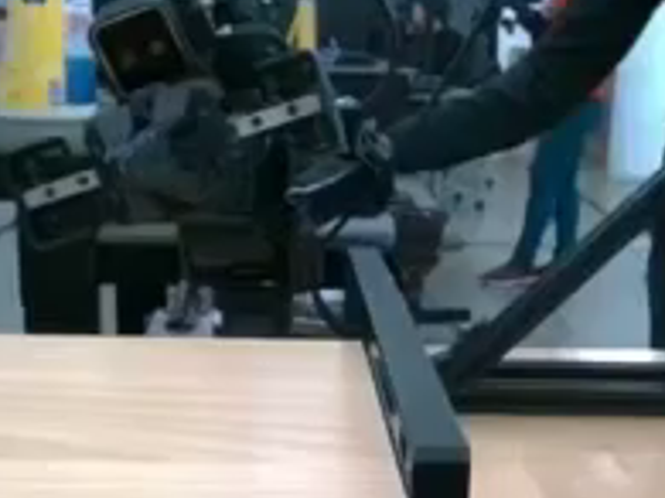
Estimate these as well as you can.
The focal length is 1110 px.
What's the camera depth reading for the spot at x=219, y=281? Answer in cm. Just the number.
=> 78.0
The spot at x=584, y=451 is less than 30 centimetres from camera, true?
=> nope
What distance is there between the spot at x=584, y=451 and the spot at x=219, y=281? Answer in cm. Just the number.
=> 27.6
Give the 3D distance separating the spot at x=5, y=312 and the spot at x=625, y=455. Answer in cm. Just the number.
=> 298.7
how far away is the spot at x=625, y=455 from the camera in this shot
Answer in cm. Just the number.
=> 70.0
